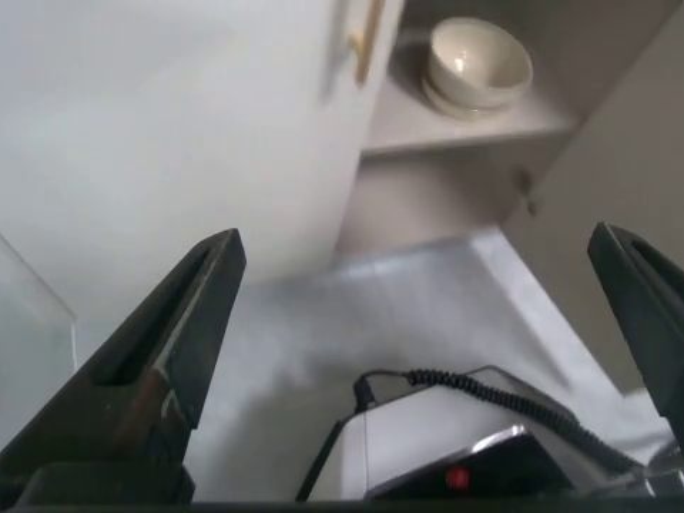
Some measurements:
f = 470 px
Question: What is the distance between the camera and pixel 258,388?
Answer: 0.813 m.

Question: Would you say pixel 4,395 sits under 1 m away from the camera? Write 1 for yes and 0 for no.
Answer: 1

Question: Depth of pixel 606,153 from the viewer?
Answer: 0.617 m.

